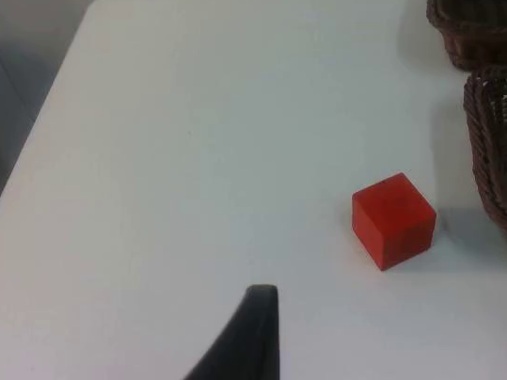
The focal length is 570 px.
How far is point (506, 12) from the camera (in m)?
0.674
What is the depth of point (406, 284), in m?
0.462
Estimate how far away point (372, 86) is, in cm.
62.7
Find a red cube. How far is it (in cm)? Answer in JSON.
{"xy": [391, 215], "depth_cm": 45.0}
